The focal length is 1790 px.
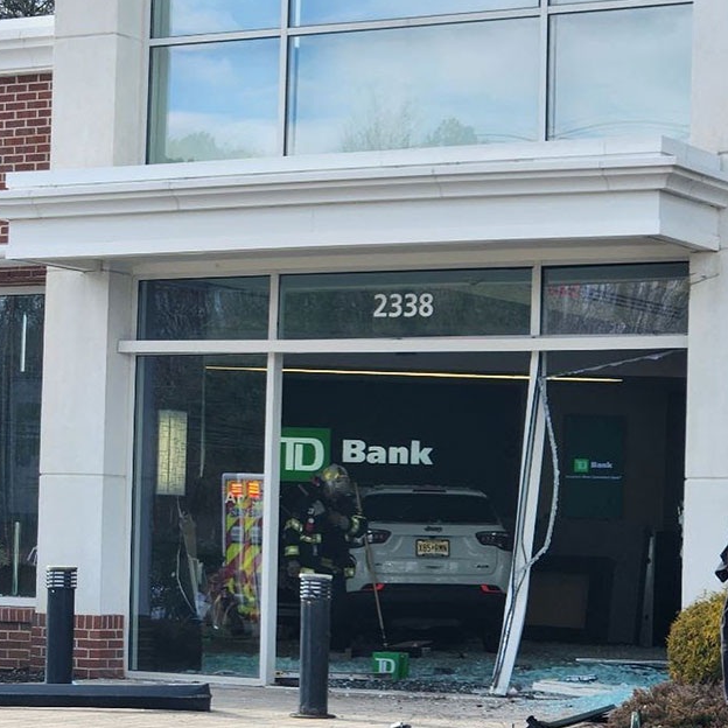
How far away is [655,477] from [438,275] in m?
7.16

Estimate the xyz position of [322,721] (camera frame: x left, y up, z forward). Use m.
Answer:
(0.28, -2.38, 11.92)

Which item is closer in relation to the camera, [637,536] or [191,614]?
[191,614]

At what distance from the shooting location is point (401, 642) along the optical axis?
17163mm

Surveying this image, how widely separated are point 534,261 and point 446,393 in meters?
6.53

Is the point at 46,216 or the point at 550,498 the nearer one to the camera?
the point at 46,216

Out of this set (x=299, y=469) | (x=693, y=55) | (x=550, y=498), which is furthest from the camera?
(x=550, y=498)

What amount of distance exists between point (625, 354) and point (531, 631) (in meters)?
6.26

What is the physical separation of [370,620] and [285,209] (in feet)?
15.3

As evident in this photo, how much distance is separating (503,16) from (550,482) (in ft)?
23.2

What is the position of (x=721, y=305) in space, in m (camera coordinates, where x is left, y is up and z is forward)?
(-2.54, 0.42, 12.72)

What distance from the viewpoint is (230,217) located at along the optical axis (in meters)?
13.6

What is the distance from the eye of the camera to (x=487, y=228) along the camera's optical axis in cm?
1279

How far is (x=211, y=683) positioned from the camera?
14557 millimetres

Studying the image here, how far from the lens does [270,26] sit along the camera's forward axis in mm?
14640

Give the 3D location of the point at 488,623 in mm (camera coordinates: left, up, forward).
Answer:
(-1138, -2378, 16387)

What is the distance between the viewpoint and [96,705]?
12248 mm

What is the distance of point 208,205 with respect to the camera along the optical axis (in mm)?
13631

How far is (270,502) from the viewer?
14.6 meters

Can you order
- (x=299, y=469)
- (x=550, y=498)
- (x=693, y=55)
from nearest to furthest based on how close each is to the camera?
1. (x=693, y=55)
2. (x=299, y=469)
3. (x=550, y=498)

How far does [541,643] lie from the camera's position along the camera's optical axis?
1839 cm

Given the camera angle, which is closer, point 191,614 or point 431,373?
point 191,614

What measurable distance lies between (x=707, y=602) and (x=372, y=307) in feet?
12.4
